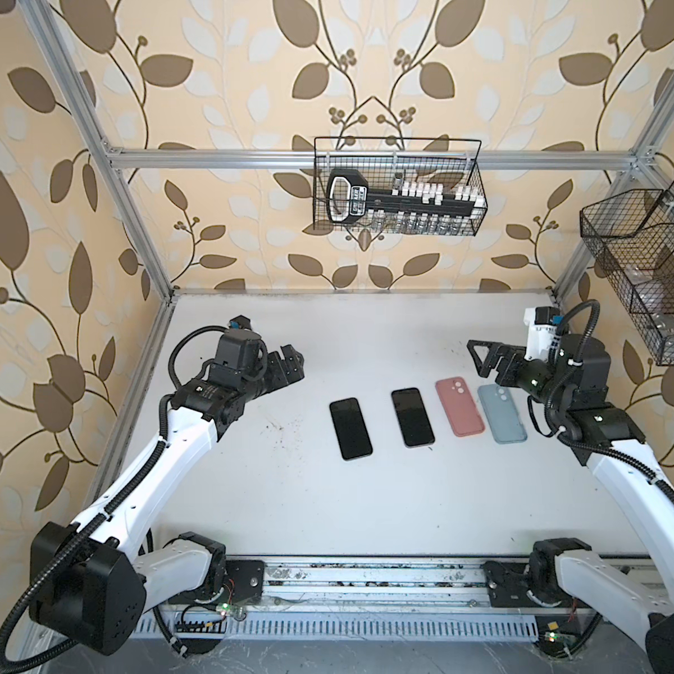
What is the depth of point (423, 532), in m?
0.81
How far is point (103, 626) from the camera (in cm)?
39.2
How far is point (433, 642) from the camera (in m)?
0.70
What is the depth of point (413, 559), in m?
0.78
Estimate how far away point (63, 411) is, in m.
0.86
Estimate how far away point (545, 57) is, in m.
0.79
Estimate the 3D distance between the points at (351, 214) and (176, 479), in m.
0.62
